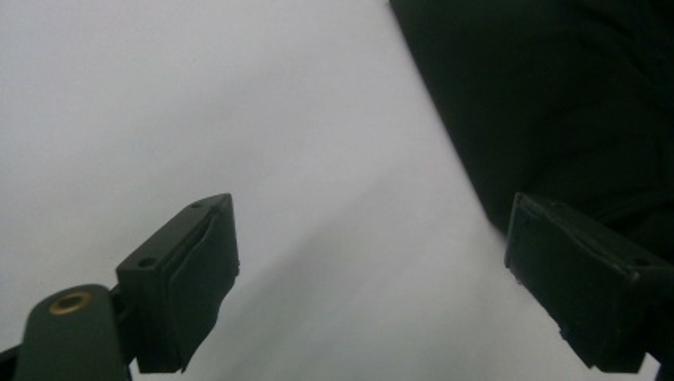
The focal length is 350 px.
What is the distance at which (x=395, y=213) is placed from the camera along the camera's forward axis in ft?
0.516

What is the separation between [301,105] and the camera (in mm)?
177

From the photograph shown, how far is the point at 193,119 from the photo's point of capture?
16.5 centimetres

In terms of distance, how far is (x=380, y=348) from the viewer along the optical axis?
0.131m

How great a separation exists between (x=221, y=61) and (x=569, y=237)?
0.176 metres

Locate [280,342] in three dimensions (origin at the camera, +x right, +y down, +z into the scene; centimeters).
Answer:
(-2.1, 5.6, 12.8)

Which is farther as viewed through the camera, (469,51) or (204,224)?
(469,51)

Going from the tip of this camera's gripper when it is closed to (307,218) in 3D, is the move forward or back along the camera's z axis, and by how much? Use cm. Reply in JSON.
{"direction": "forward", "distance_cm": 3.7}

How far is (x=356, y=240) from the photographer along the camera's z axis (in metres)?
0.149

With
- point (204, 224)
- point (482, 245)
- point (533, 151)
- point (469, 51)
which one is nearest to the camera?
point (204, 224)

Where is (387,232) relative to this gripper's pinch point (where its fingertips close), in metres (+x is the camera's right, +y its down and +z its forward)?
(0.012, 0.011, 0.039)

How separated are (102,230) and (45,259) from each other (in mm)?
21

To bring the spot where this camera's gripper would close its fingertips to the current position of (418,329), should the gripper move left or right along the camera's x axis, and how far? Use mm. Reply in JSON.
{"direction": "right", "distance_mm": 23}

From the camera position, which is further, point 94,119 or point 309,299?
point 94,119

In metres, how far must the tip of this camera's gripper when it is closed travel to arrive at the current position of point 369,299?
0.044

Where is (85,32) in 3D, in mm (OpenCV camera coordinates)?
(-133, -83, 180)

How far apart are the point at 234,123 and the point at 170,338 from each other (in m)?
0.120

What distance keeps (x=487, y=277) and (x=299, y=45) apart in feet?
0.510

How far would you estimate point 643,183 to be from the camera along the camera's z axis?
0.171 metres

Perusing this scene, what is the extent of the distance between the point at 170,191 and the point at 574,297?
0.145m

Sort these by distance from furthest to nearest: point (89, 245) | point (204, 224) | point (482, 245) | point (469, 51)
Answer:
point (469, 51) → point (482, 245) → point (89, 245) → point (204, 224)

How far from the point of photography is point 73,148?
151mm

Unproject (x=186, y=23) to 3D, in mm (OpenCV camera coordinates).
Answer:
(-84, -94, 192)

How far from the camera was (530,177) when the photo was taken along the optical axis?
171mm

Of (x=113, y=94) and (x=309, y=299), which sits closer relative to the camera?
(x=309, y=299)

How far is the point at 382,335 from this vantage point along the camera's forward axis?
0.133 m

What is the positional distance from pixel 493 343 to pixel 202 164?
0.474ft
